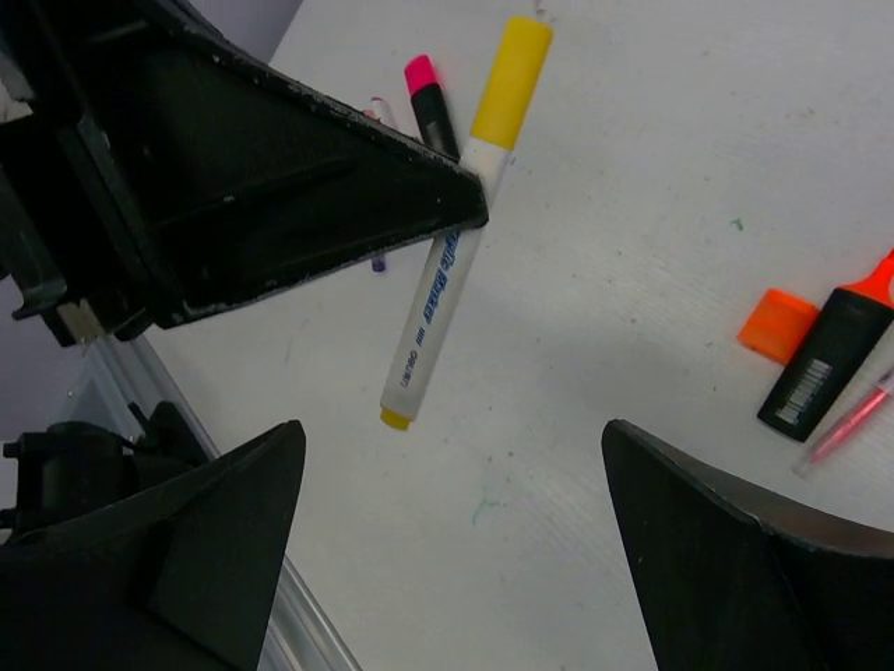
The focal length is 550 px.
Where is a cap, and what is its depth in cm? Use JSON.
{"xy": [774, 332], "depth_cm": 27.3}
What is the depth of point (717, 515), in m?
0.086
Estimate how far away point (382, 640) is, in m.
0.373
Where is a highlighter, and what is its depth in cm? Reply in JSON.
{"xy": [855, 318], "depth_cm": 25.1}
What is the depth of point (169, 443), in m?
0.528
